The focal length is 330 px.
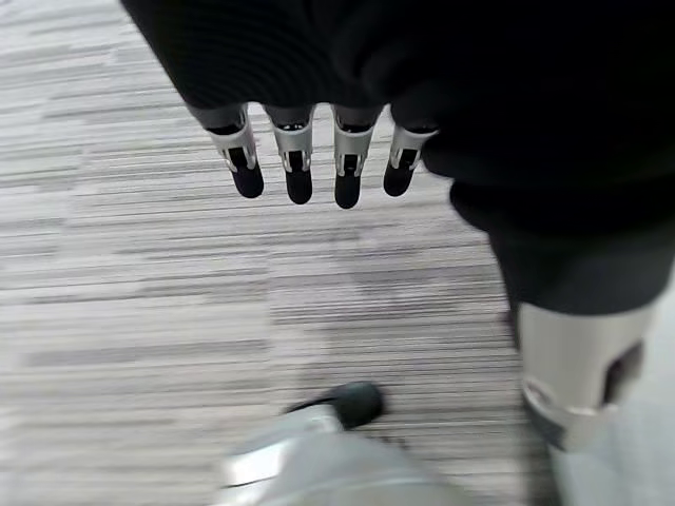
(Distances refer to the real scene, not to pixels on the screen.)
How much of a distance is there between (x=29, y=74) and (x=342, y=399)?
1.381m

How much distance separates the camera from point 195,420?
61.1 cm

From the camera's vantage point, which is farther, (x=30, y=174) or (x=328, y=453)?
(x=30, y=174)

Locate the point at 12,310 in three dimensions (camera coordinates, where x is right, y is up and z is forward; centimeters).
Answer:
(-73.3, -8.7, 72.3)

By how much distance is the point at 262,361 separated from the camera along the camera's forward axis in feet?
2.095

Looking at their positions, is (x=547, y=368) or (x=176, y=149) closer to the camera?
(x=547, y=368)

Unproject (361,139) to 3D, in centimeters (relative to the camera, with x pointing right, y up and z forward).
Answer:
(0.9, 7.6, 19.1)

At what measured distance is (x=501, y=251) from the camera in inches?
2.68

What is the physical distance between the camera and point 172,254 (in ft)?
2.429

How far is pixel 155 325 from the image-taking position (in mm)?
682

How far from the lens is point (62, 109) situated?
950mm

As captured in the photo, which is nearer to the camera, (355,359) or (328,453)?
(328,453)

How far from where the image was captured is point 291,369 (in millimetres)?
628

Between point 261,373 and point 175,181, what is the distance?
52.6 cm

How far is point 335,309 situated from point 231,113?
1.872 ft

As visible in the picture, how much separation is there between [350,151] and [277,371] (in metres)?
0.528

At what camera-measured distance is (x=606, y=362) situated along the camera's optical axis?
2.61 inches

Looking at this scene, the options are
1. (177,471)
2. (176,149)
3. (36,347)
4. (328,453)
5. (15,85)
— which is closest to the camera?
(328,453)

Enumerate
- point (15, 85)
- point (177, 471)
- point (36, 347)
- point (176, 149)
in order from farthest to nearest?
point (15, 85)
point (176, 149)
point (36, 347)
point (177, 471)

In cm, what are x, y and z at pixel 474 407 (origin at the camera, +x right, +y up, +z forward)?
(22.9, -24.1, 58.6)

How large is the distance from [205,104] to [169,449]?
27.43 inches

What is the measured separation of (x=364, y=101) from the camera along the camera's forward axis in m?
0.066

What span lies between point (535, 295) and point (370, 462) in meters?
0.210
